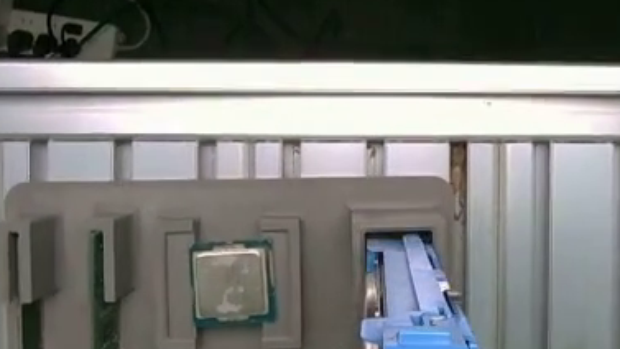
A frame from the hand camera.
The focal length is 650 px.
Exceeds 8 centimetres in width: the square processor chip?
no
